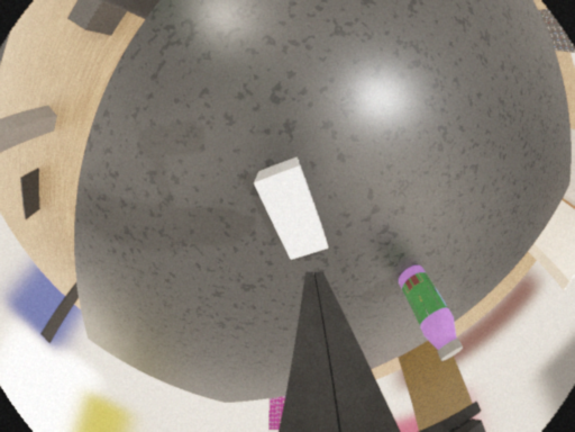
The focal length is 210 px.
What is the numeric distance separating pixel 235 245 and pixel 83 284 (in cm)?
44.4

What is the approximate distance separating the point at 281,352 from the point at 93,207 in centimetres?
44.2

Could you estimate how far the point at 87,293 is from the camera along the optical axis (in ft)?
1.04

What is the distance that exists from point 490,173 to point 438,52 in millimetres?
181

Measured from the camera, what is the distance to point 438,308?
0.19 metres

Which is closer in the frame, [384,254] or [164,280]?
[384,254]

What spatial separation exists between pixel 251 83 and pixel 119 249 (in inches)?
11.55

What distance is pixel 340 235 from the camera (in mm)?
229

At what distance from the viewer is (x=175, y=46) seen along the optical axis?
5.01 inches

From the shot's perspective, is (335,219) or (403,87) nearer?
(403,87)

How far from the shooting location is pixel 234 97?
158mm

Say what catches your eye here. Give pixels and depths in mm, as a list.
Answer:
- bottle (430, 311): 193 mm
- block (291, 207): 176 mm

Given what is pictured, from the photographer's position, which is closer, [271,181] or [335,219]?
[271,181]

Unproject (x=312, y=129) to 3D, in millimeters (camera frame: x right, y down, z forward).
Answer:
(23, -77, 174)

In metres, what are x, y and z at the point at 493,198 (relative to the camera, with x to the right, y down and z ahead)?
(0.318, -0.027, 0.205)

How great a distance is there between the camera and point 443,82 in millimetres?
141

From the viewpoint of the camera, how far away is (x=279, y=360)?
15.93 inches

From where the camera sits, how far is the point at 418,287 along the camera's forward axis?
0.749 ft
